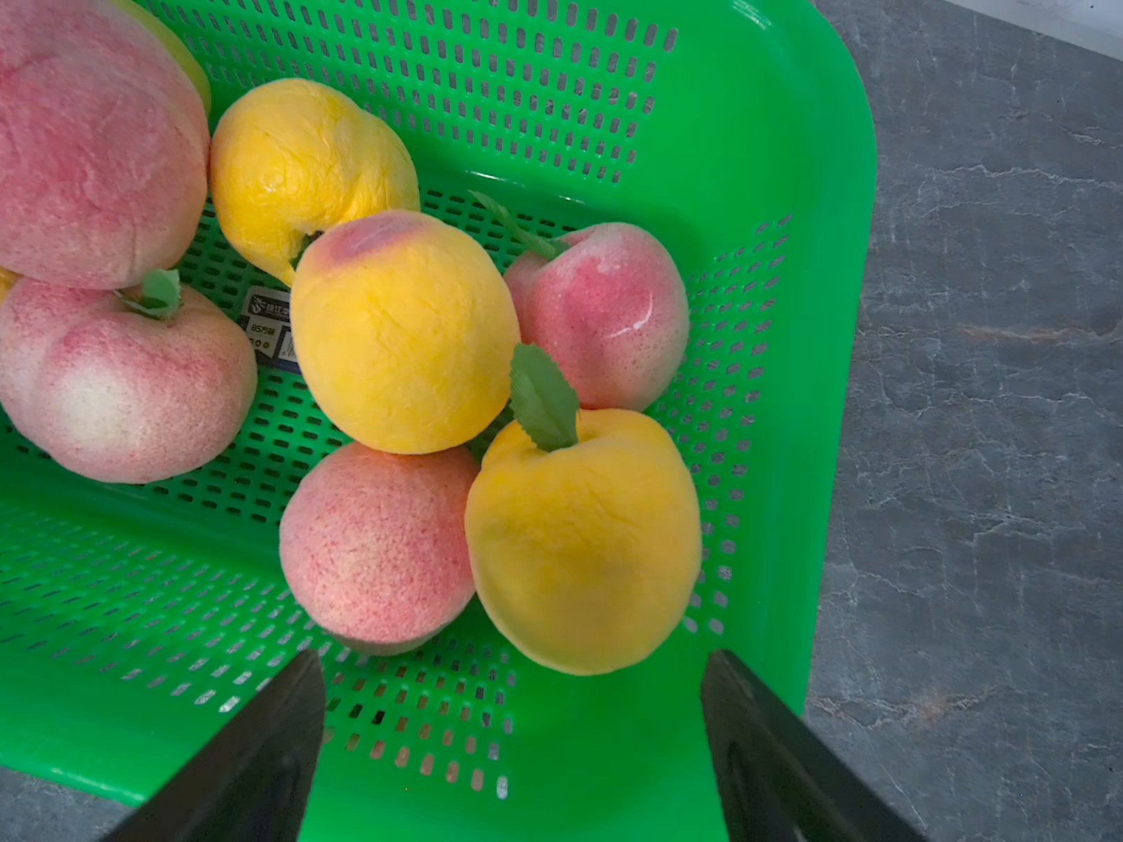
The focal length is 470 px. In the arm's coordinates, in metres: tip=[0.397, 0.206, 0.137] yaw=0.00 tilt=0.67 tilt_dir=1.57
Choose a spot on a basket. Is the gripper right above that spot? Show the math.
Basket: pixel (61, 621)
Where the gripper would land: (509, 642)
Error right in the image: about -0.140 m
Error up in the image: about -0.001 m
Image right, in the arm's axes = (cos(yaw), sin(yaw)) = (cos(0.00), sin(0.00)) = (1.000, 0.000)
Image up, in the arm's axes = (-sin(yaw), cos(yaw)) = (0.000, 1.000)
Move = error right * image right + error up * image up = -0.140 * (1.000, 0.000) + (-0.001) * (0.000, 1.000) = (-0.140, -0.001) m
Goal = tip + move = (0.397, 0.206) + (-0.140, -0.001) = (0.257, 0.205) m
Distance to move = sqrt((-0.140)^2 + (-0.001)^2) = 0.140 m
Lined up (within 0.02 m)? 0.140 >= 0.02, so no
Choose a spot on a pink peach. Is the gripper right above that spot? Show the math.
Pink peach: pixel (599, 302)
Where the gripper would land: (509, 642)
Error right in the image: about 0.029 m
Error up in the image: about 0.096 m
Image right, in the arm's axes = (cos(yaw), sin(yaw)) = (cos(0.00), sin(0.00)) = (1.000, 0.000)
Image up, in the arm's axes = (-sin(yaw), cos(yaw)) = (0.000, 1.000)
Move = error right * image right + error up * image up = 0.029 * (1.000, 0.000) + 0.096 * (0.000, 1.000) = (0.029, 0.096) m
Goal = tip + move = (0.397, 0.206) + (0.029, 0.096) = (0.426, 0.302) m
Distance to move = sqrt(0.029^2 + 0.096^2) = 0.100 m
Lined up (within 0.02 m)? 0.100 >= 0.02, so no
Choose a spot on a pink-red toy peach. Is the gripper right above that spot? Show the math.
Pink-red toy peach: pixel (122, 381)
Where the gripper would land: (509, 642)
Error right in the image: about -0.125 m
Error up in the image: about 0.069 m
Image right, in the arm's axes = (cos(yaw), sin(yaw)) = (cos(0.00), sin(0.00)) = (1.000, 0.000)
Image up, in the arm's axes = (-sin(yaw), cos(yaw)) = (0.000, 1.000)
Move = error right * image right + error up * image up = -0.125 * (1.000, 0.000) + 0.069 * (0.000, 1.000) = (-0.125, 0.069) m
Goal = tip + move = (0.397, 0.206) + (-0.125, 0.069) = (0.272, 0.275) m
Distance to move = sqrt((-0.125)^2 + 0.069^2) = 0.143 m
Lined up (within 0.02 m)? 0.143 >= 0.02, so no
